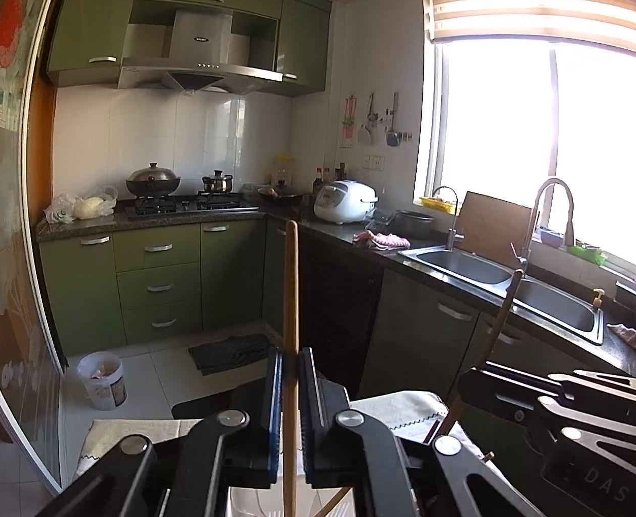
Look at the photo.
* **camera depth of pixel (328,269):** 1.39 meters
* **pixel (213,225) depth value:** 1.61 meters
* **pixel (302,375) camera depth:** 0.10 meters
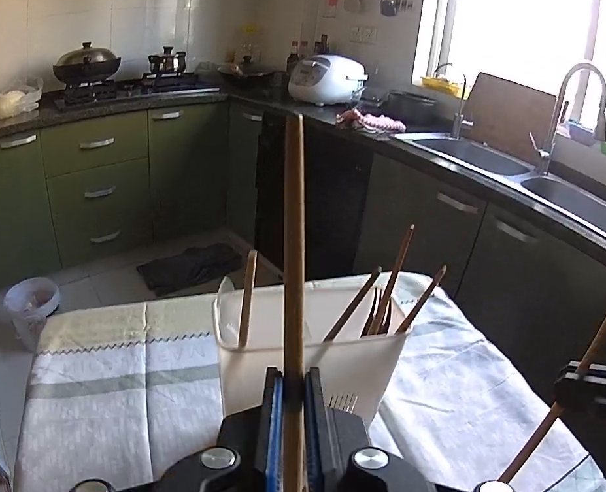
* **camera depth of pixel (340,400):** 0.31 meters
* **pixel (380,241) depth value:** 1.29 meters
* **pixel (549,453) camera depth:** 0.36 meters
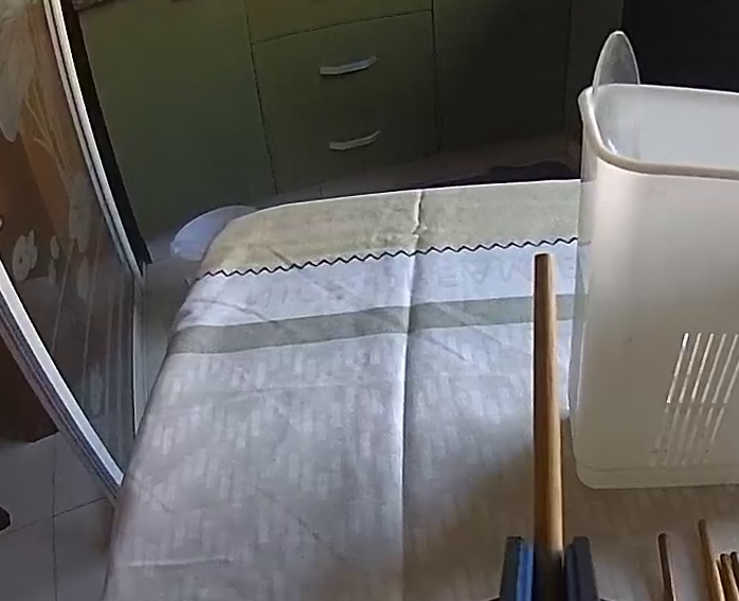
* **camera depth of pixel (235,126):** 1.67 meters
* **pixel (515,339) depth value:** 0.34 meters
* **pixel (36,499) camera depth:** 1.24 meters
